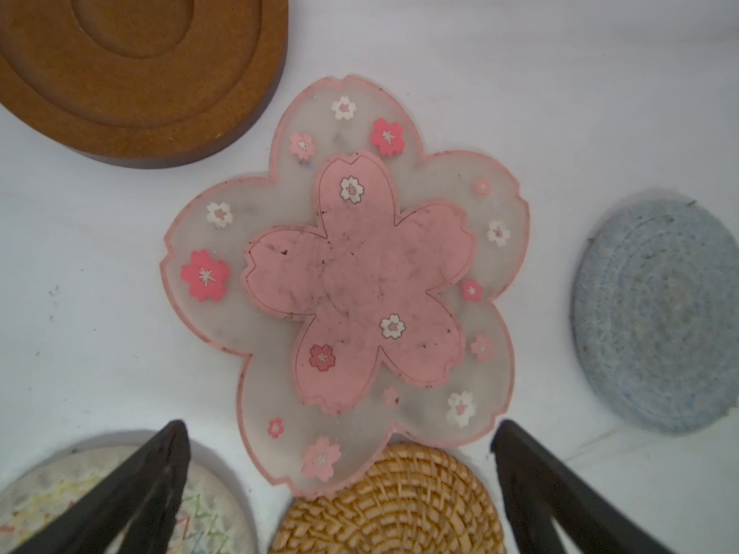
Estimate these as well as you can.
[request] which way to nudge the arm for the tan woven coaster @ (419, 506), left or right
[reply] right
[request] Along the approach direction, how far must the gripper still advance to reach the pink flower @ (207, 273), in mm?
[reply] 45
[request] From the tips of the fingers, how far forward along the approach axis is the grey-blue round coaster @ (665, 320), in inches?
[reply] 2.3
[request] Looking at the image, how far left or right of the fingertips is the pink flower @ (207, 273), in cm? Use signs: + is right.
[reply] -4.9
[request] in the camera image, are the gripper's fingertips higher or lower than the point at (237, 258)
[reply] lower
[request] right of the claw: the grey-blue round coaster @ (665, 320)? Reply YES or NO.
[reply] YES
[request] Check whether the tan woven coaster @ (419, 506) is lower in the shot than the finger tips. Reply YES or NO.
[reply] YES
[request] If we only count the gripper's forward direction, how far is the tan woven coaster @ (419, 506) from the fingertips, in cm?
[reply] 1.1
